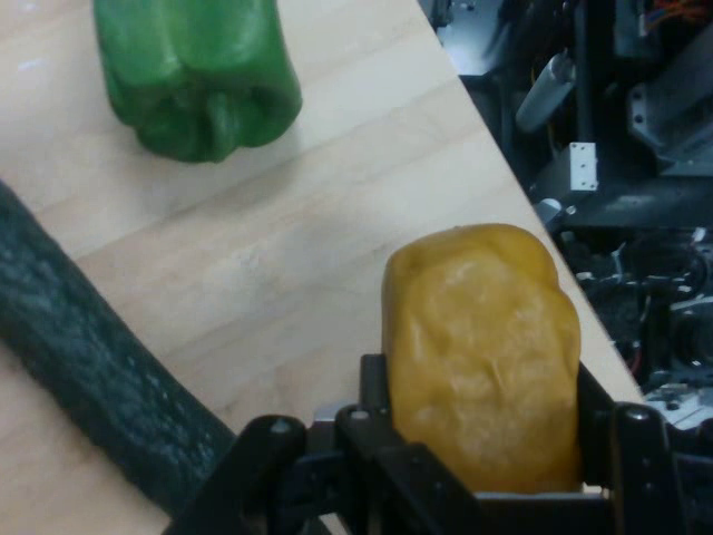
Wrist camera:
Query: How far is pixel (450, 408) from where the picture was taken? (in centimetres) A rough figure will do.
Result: roughly 15 centimetres
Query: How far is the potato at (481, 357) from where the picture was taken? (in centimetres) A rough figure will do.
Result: roughly 15 centimetres
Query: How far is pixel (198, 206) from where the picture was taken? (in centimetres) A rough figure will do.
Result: roughly 26 centimetres
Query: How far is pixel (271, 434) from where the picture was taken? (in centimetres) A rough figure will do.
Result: roughly 13 centimetres
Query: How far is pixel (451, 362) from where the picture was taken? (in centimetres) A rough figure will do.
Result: roughly 15 centimetres
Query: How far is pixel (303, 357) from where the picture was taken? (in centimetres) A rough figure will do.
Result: roughly 26 centimetres
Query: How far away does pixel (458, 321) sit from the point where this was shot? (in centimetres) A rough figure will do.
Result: roughly 15 centimetres
